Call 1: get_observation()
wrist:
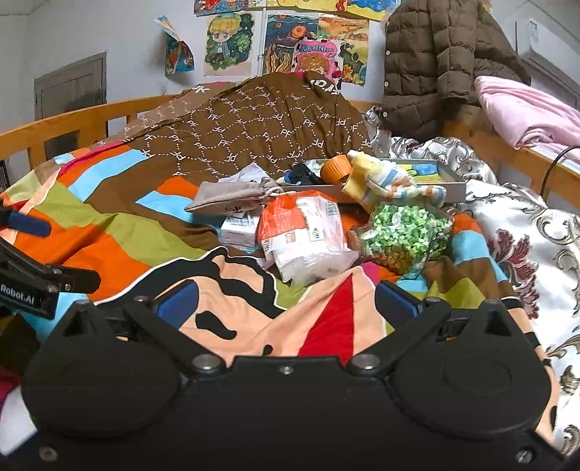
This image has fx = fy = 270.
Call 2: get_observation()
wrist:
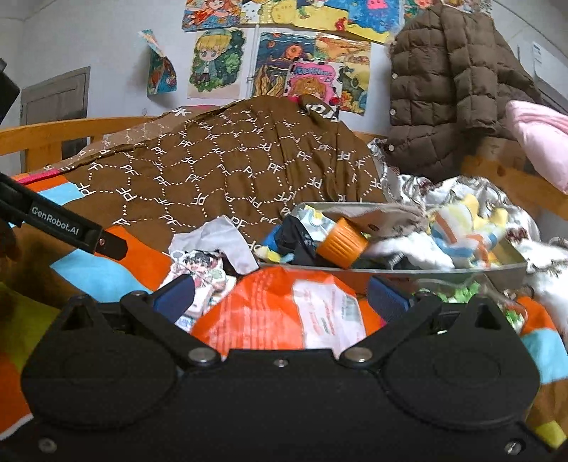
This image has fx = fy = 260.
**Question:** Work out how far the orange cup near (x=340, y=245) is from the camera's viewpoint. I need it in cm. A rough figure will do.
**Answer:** 35 centimetres

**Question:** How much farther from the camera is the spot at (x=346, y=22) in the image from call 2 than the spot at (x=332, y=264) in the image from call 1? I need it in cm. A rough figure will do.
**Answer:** 74 centimetres

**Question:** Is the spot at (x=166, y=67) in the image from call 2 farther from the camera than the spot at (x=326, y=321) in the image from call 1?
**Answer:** yes

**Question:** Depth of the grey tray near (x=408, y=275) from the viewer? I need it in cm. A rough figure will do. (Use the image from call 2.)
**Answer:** 31 centimetres

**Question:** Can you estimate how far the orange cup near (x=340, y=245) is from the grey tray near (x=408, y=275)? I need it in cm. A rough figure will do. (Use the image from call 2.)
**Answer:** 10 centimetres

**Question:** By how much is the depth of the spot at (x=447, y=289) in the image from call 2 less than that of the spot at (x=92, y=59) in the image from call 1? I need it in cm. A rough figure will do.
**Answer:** 93 centimetres

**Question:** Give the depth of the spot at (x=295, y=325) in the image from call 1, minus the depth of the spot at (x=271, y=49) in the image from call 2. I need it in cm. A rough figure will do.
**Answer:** -89 centimetres

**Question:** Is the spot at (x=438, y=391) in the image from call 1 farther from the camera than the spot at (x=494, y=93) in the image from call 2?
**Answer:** no

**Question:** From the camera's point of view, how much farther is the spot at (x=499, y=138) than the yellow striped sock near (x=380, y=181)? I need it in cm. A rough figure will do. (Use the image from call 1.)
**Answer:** 11 centimetres

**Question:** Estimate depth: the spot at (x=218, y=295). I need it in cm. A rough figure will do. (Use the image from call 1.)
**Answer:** 27 centimetres

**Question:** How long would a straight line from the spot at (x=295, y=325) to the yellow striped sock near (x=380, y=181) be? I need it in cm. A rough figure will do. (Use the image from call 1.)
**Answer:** 22 centimetres

